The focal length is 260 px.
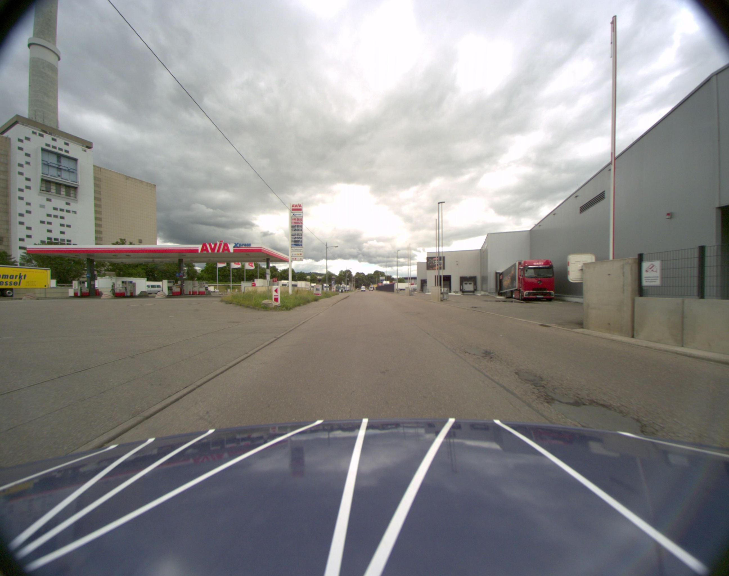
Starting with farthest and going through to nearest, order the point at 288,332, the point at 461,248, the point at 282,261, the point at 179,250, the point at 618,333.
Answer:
the point at 461,248
the point at 282,261
the point at 179,250
the point at 288,332
the point at 618,333

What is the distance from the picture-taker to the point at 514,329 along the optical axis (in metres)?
8.74

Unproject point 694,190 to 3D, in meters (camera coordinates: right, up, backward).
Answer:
(13.83, 4.20, -10.78)

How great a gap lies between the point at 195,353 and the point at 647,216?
21194 mm

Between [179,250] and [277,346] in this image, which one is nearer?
[277,346]

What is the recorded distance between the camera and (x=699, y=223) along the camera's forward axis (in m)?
10.6

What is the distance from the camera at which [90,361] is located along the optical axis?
5532 millimetres

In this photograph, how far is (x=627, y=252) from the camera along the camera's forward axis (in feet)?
50.1

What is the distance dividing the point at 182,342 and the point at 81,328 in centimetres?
674

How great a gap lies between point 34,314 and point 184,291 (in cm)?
1687

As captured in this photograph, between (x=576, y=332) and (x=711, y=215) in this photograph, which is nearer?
(x=576, y=332)

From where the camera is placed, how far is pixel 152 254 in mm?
28215

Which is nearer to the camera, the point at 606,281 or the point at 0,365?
the point at 0,365

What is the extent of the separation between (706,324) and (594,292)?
259 centimetres

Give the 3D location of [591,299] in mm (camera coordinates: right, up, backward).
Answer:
(6855, -255, -7767)

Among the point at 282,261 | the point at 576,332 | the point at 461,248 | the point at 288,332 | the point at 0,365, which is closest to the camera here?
the point at 0,365

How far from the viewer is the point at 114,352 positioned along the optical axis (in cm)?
637

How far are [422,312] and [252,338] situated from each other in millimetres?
9141

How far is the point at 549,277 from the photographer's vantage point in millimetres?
22477

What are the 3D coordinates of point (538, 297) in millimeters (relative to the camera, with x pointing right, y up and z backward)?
(15414, -576, -22864)

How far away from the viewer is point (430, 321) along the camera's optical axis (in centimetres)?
1125

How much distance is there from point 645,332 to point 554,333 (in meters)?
2.03

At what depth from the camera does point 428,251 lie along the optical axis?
59537mm
